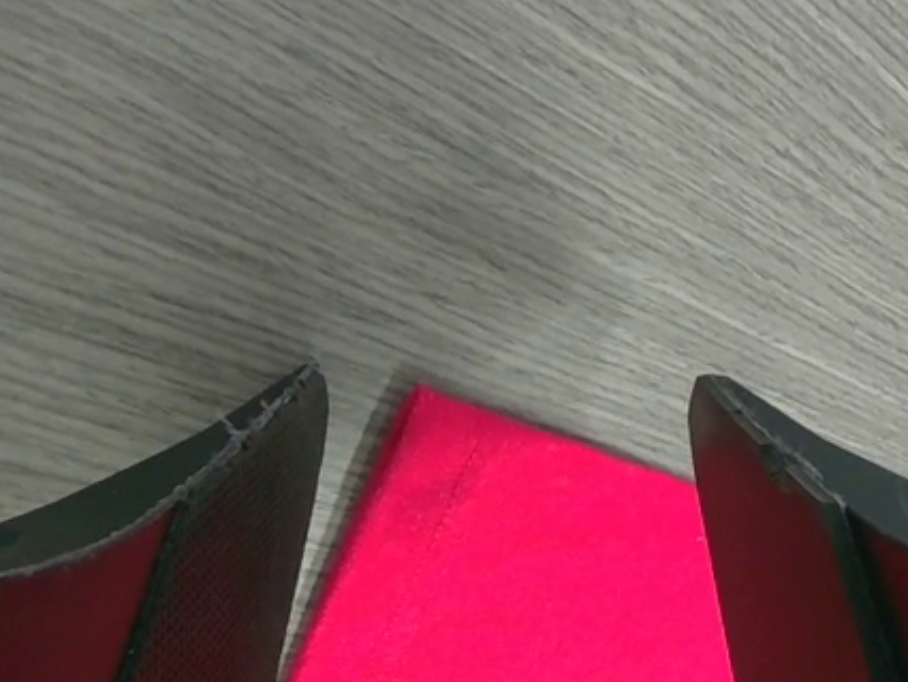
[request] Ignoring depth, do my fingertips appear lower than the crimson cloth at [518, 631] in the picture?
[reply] No.
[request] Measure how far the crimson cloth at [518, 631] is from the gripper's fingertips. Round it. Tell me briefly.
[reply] Estimated at 0.07m.
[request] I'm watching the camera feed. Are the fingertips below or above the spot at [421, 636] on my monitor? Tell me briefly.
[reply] The fingertips appear above the spot at [421, 636] in the photo.
